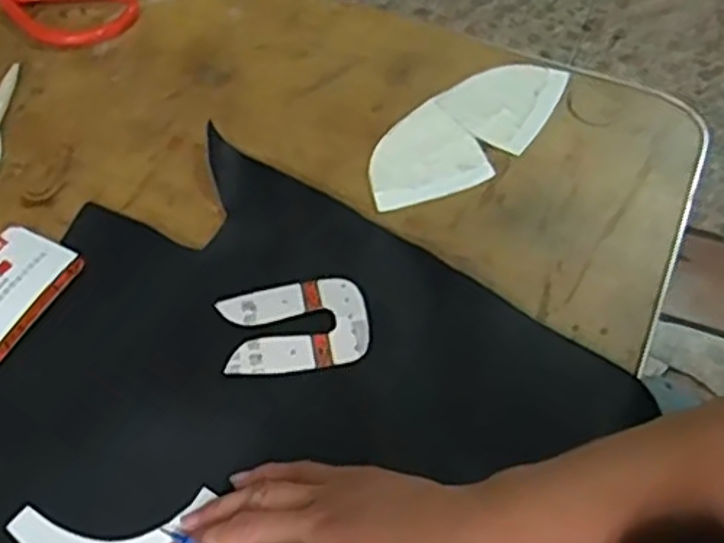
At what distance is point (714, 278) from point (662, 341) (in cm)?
12.9

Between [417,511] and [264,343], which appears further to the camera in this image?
[264,343]

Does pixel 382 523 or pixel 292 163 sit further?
pixel 292 163

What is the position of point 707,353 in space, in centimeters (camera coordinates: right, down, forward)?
(42.2, 10.0, 102.4)

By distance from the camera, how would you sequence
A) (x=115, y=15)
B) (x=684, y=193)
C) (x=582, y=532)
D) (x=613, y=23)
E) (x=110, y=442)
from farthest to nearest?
(x=613, y=23), (x=115, y=15), (x=684, y=193), (x=110, y=442), (x=582, y=532)

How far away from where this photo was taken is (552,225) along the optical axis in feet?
1.613

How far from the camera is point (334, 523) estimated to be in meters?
0.358

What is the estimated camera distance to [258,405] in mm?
437

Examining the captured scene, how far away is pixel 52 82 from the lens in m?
0.552

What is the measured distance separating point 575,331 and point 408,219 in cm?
11.5

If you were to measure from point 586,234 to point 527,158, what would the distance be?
0.065 metres

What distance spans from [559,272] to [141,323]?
0.239m

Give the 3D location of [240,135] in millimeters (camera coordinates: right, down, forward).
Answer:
(-79, -87, 525)

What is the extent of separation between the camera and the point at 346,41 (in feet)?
1.864

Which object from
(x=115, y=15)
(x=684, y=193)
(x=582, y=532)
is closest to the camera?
(x=582, y=532)

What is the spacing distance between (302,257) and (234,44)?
184mm

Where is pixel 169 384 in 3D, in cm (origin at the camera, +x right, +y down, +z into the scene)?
(-10.5, 6.1, 44.1)

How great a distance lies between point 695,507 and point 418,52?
13.56 inches

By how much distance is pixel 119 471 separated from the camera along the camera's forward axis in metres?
0.419

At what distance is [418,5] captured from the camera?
1364 millimetres

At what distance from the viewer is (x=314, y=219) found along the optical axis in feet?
1.624

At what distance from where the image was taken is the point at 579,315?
0.462 m

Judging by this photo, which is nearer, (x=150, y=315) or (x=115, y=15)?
(x=150, y=315)
